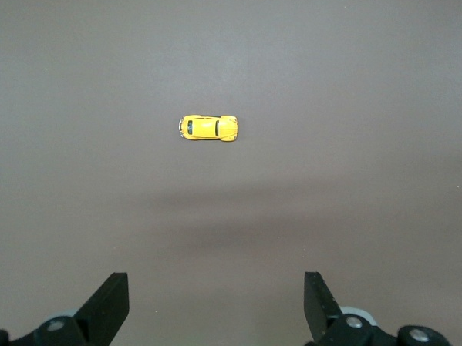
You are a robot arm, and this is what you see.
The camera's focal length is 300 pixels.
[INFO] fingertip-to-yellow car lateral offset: 2.6 in to the left
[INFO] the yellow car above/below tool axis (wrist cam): 3.8 in up
